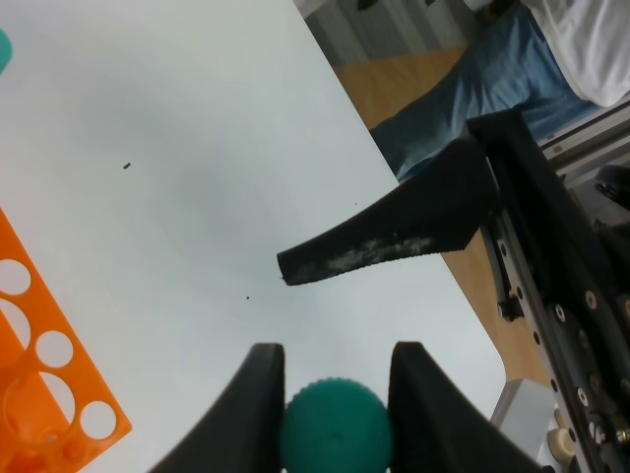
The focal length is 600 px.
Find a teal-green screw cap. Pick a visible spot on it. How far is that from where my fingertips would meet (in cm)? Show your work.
Where the fingertips would meet: pixel (336, 385), depth ≈ 12.4 cm
Teal-green screw cap: pixel (346, 413), depth ≈ 9.6 cm
Forward = object depth - fingertip depth = 9.6 - 12.4 = -2.8 cm
Right of the fingertips ≈ 0.1 cm
Down from the fingertips ≈ -0.2 cm
Total distance = sqrt(forward^2 + right^2 + down^2) = sqrt((-2.8)^2 + 0.1^2 + (-0.2)^2) = 2.8 cm
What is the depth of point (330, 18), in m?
2.060
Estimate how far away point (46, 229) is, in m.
0.310
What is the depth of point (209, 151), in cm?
41.9
